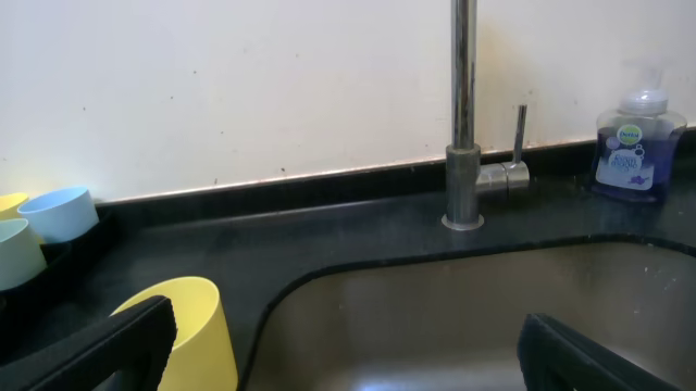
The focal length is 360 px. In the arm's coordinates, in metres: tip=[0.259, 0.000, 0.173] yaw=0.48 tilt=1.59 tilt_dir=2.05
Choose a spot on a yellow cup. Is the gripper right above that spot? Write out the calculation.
Yellow cup: pixel (201, 367)
Spot straight below the gripper: below the picture
Error right in the picture ≈ -0.113 m
Error up in the picture ≈ 0.078 m
Picture right, in the arm's axes = (cos(yaw), sin(yaw)) = (cos(0.48), sin(0.48)) = (0.887, 0.462)
Picture up, in the arm's axes = (-sin(yaw), cos(yaw)) = (-0.462, 0.887)
Move = error right * picture right + error up * picture up = -0.113 * (0.887, 0.462) + 0.078 * (-0.462, 0.887) = (-0.136, 0.017) m
Target = tip + move = (0.259, 0.000) + (-0.136, 0.017) = (0.123, 0.017) m
Distance to move = sqrt((-0.136)^2 + 0.017^2) = 0.137 m
Lined up (within 0.02 m)? 0.137 >= 0.02, so no
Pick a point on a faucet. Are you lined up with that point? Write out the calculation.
Faucet: pixel (474, 179)
Spot straight below the gripper: below the picture
Error right in the picture ≈ 0.119 m
Error up in the picture ≈ 0.292 m
Picture right, in the arm's axes = (cos(yaw), sin(yaw)) = (cos(0.48), sin(0.48)) = (0.887, 0.462)
Picture up, in the arm's axes = (-sin(yaw), cos(yaw)) = (-0.462, 0.887)
Move = error right * picture right + error up * picture up = 0.119 * (0.887, 0.462) + 0.292 * (-0.462, 0.887) = (-0.029, 0.314) m
Target = tip + move = (0.259, 0.000) + (-0.029, 0.314) = (0.230, 0.314) m
Distance to move = sqrt((-0.029)^2 + 0.314^2) = 0.315 m
Lined up (within 0.02 m)? 0.315 >= 0.02, so no
